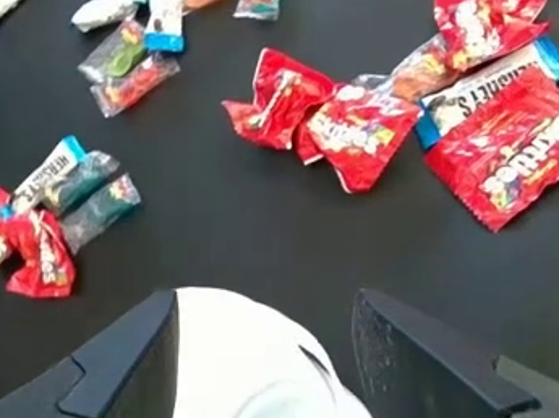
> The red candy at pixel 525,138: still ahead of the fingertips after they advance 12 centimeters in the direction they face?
yes
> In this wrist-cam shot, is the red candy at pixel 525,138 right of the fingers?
yes
